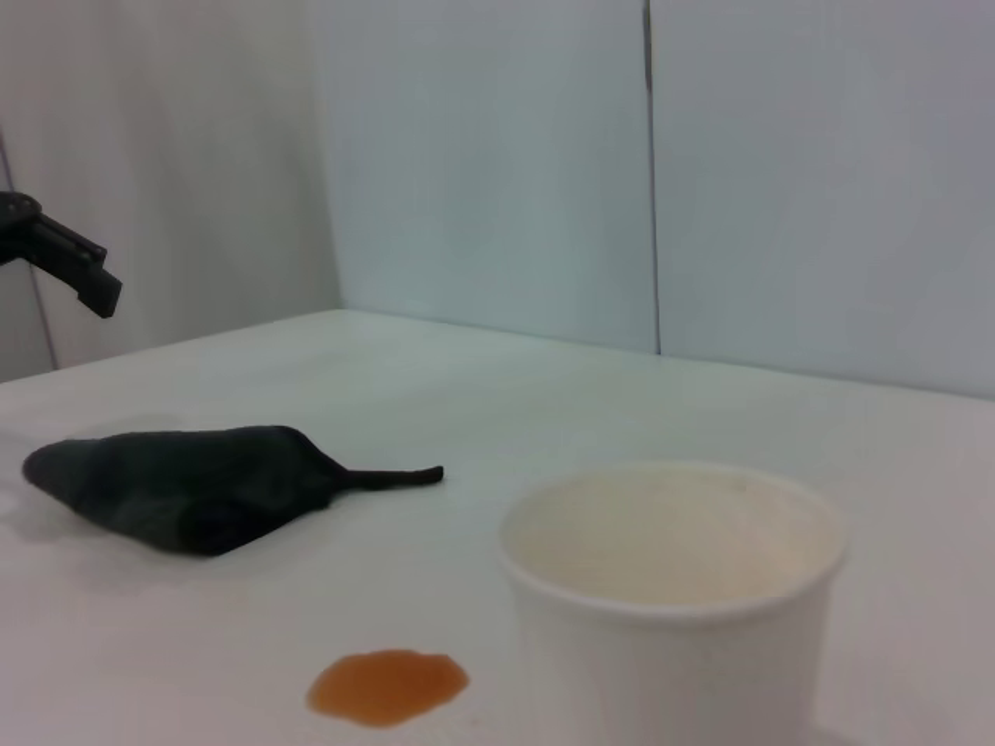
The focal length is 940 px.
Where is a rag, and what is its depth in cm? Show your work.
Pixel: (188, 484)
Edge pixels: (58, 500), (440, 481)
Apparent size = sqrt((440 - 58)**2 + (500 - 481)**2) = 382 px
True size ~ 16.9 cm
Depth = focal length * true size / apparent size = 940 * 16.9 / 382 = 41.6 cm
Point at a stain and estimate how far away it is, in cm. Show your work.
Pixel: (386, 684)
Edge pixels: (310, 689), (464, 689)
Apparent size = 464 - 310 = 154 px
True size ~ 4.9 cm
Depth = focal length * true size / apparent size = 940 * 4.9 / 154 = 29.9 cm
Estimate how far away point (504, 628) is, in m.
0.322
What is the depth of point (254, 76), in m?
1.028
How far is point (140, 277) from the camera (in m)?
1.337
